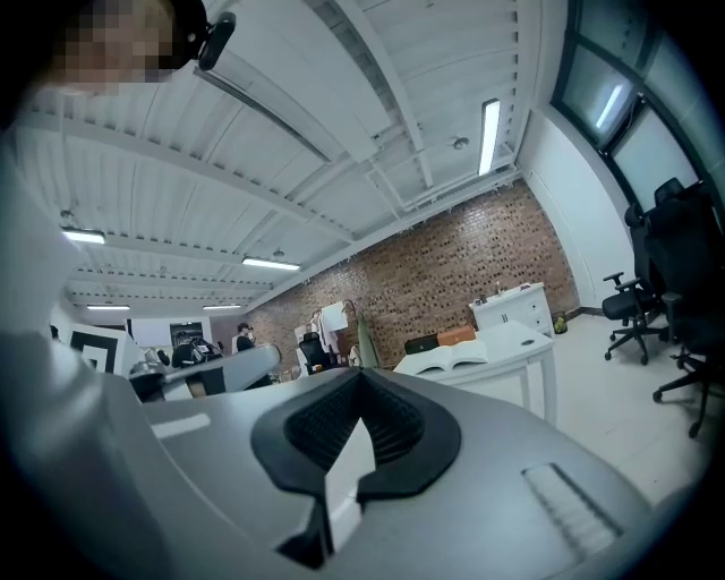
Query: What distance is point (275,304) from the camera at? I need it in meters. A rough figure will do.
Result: 4.7 meters.
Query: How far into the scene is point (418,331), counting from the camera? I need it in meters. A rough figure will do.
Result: 2.8 meters.
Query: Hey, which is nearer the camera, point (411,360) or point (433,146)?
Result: Point (411,360).
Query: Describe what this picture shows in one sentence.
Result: A fisheye view over a grey gripper shows a large room with a brick wall, a white ceiling, white furniture and black office chairs.
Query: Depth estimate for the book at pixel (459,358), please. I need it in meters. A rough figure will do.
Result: 0.6 meters.
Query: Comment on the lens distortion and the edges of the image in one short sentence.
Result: The view is strongly curved by a wide-angle lens, with dark corners.
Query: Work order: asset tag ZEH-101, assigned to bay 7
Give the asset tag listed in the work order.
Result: ZEH-101
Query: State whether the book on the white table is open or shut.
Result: It is open.
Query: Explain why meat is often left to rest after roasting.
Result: Resting lets the juices settle back through the meat so fewer run out when it is cut.
